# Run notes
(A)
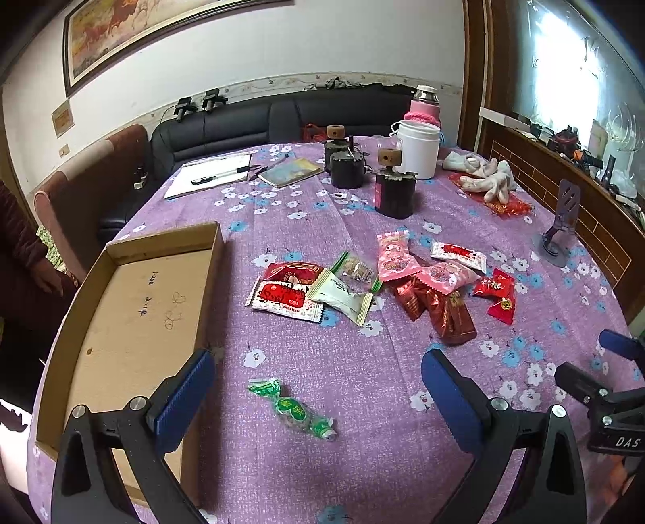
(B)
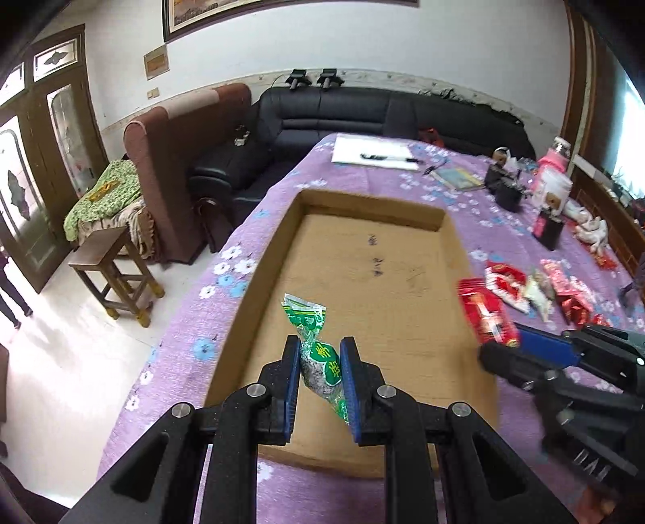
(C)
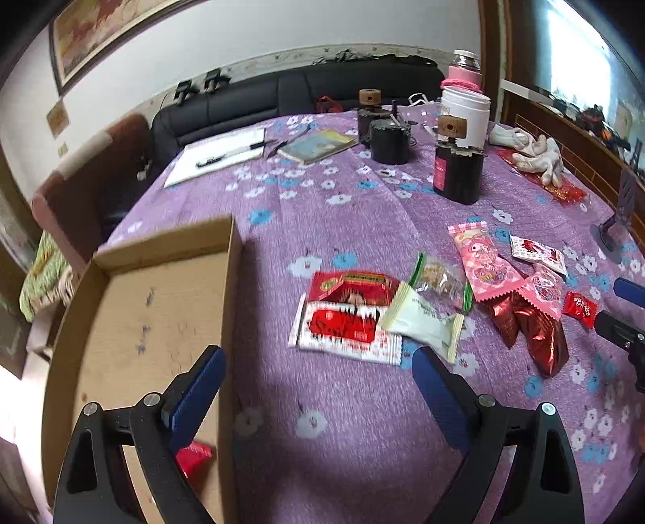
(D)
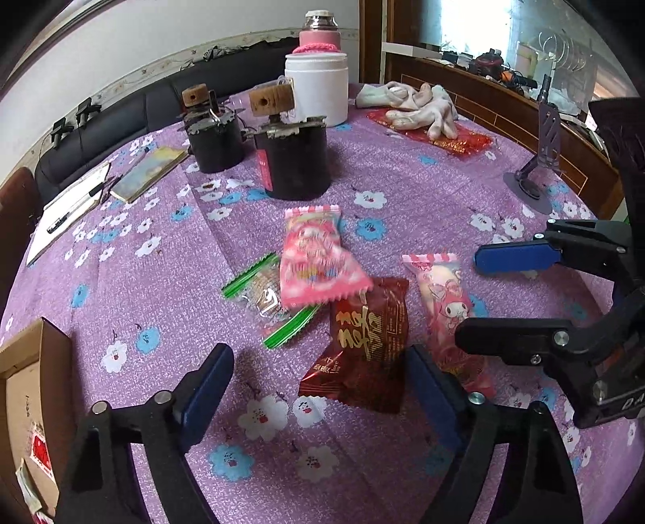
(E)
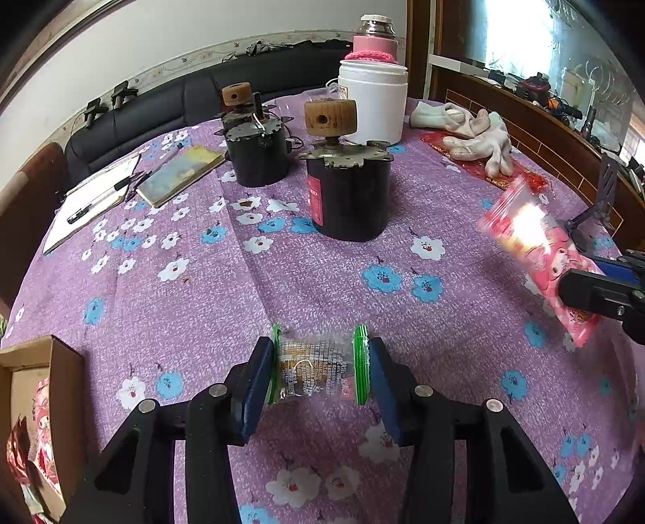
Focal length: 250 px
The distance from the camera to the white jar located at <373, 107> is 225 millimetres.
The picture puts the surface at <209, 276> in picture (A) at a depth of 233 millimetres.
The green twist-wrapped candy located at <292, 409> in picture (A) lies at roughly 152 millimetres from the camera.
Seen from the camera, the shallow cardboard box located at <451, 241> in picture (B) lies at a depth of 267 millimetres.
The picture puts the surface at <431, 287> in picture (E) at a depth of 152 millimetres.
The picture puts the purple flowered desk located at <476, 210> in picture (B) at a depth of 367 millimetres.
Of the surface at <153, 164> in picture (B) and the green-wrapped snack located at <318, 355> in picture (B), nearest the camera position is the green-wrapped snack located at <318, 355> in picture (B).
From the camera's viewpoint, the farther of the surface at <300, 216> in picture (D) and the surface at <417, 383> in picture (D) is the surface at <300, 216> in picture (D).
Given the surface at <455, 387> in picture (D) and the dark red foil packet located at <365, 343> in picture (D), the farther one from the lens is the dark red foil packet located at <365, 343> in picture (D).
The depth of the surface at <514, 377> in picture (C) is 122 millimetres.
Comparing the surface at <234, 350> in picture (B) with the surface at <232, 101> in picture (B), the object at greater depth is the surface at <232, 101> in picture (B).
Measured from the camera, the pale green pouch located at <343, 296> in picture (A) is 223 millimetres away.
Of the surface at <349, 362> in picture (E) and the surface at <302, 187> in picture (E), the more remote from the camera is the surface at <302, 187> in picture (E).
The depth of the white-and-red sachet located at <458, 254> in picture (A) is 260 millimetres.
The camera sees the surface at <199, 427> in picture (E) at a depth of 57 millimetres.
